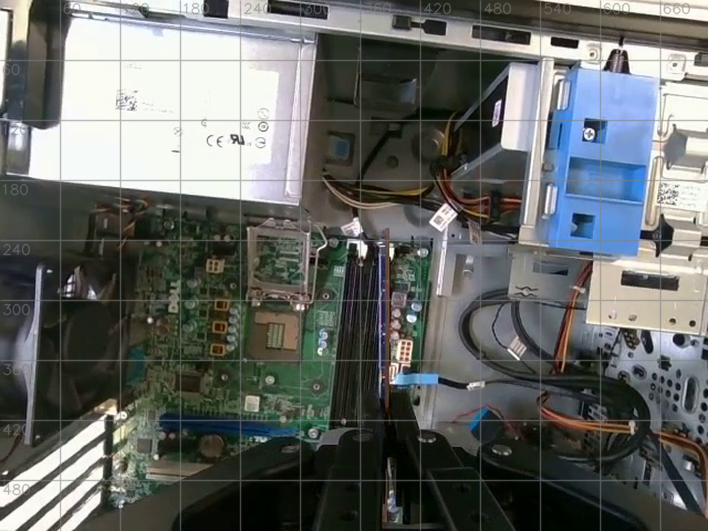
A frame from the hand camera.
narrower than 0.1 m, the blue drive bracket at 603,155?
Yep
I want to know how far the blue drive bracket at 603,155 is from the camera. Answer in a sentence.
That's 0.199 m.
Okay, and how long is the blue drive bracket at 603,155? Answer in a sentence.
It's 0.082 m long.
